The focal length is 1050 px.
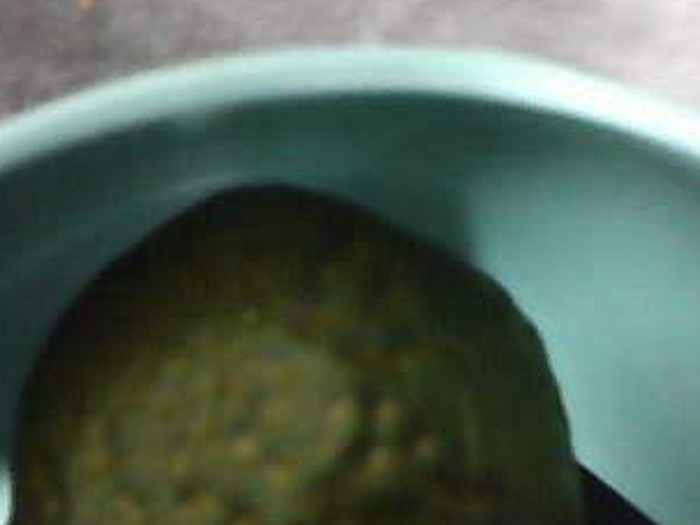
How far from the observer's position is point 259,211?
3.30 inches

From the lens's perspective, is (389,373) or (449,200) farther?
(449,200)

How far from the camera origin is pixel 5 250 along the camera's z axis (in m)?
0.118

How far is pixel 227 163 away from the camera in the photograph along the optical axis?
0.405 ft

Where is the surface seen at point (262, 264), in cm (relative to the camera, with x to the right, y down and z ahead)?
(-0.7, 0.0, 7.8)

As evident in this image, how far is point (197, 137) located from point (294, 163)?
1.2cm

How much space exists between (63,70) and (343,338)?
0.213 feet

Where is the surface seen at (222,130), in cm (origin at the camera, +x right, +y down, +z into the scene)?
(-1.5, -1.6, 12.3)

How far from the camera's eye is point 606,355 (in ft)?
0.423

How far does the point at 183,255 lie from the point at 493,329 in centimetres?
2.5

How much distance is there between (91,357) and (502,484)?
0.031m

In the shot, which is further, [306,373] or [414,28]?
[414,28]

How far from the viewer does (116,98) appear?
12.2cm

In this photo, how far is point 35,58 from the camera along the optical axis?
120mm

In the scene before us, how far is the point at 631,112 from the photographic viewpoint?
133 millimetres

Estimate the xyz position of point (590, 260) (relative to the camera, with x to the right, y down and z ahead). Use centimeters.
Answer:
(2.9, 0.0, 12.5)

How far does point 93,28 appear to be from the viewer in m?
0.120

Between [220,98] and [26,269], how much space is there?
3.0 cm

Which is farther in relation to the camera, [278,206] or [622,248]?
[622,248]

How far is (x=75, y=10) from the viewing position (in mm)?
119
